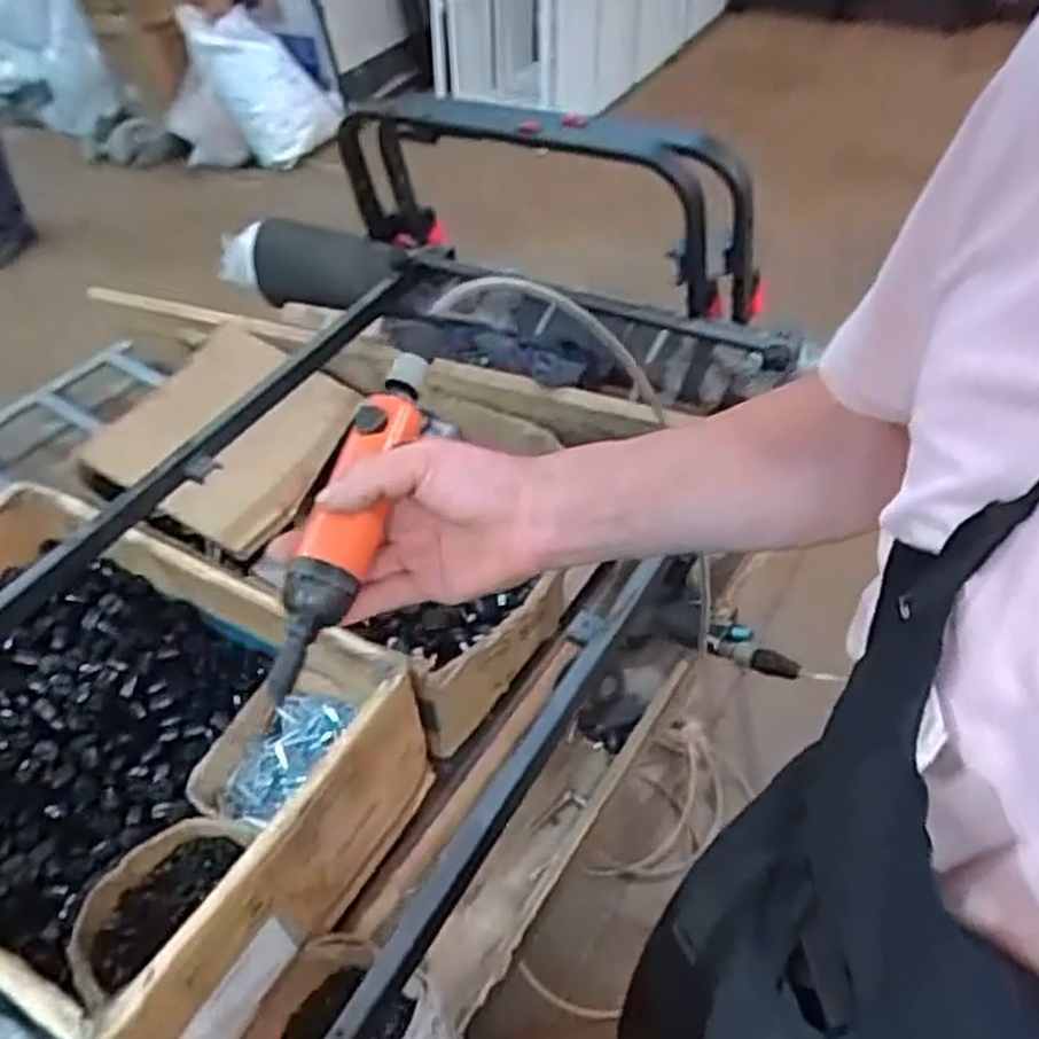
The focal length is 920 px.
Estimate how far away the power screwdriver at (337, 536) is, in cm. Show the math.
Edge pixels: (426, 359), (269, 700)
Physical size across the view ≈ 21.4 cm
Apparent size = √((426 − 269)² + (700 − 359)²) = 375 px
Depth = focal length × physical size / apparent size = 920 × 21.4 / 375 = 52.5 cm
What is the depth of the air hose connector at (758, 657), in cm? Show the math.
Edge pixels: (708, 631), (801, 674)
Physical size across the view ≈ 10.2 cm
Apparent size = √((801 − 708)² + (674 − 631)²) = 102 px
Depth = focal length × physical size / apparent size = 920 × 10.2 / 102 = 92.0 cm
